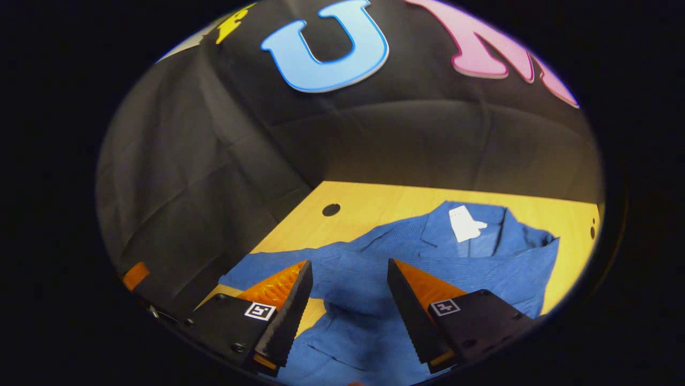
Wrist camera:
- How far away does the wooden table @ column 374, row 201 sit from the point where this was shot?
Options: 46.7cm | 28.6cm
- 46.7cm
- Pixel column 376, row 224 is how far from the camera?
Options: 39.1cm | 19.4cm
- 39.1cm
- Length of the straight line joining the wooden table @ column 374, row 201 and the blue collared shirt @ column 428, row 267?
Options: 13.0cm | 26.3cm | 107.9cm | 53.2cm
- 26.3cm
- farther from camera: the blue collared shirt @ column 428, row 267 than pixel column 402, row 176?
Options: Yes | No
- No
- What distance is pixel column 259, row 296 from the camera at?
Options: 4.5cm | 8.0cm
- 8.0cm
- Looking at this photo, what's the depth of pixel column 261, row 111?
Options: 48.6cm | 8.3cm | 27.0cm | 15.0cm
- 48.6cm
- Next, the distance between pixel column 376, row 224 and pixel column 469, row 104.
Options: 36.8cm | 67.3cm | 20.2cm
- 36.8cm
